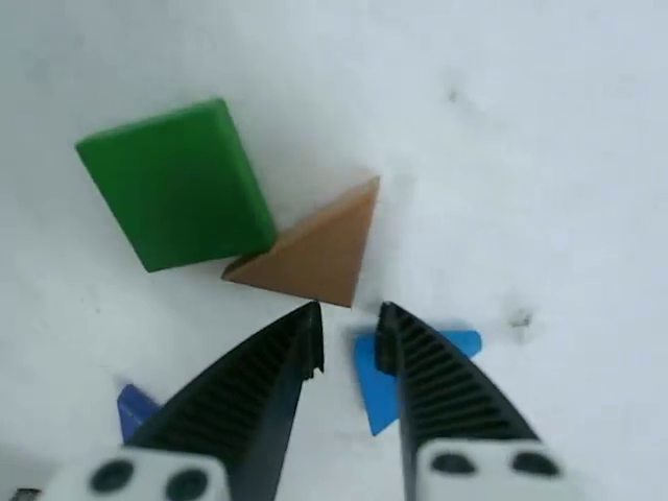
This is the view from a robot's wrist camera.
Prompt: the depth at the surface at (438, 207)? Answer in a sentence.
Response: Its depth is about 11.5 centimeters.

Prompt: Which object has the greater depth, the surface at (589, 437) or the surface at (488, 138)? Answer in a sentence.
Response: My answer is the surface at (589, 437).

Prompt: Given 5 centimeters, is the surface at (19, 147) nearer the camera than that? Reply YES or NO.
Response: NO.

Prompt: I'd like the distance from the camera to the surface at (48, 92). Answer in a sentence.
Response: The depth is 11.0 centimeters.

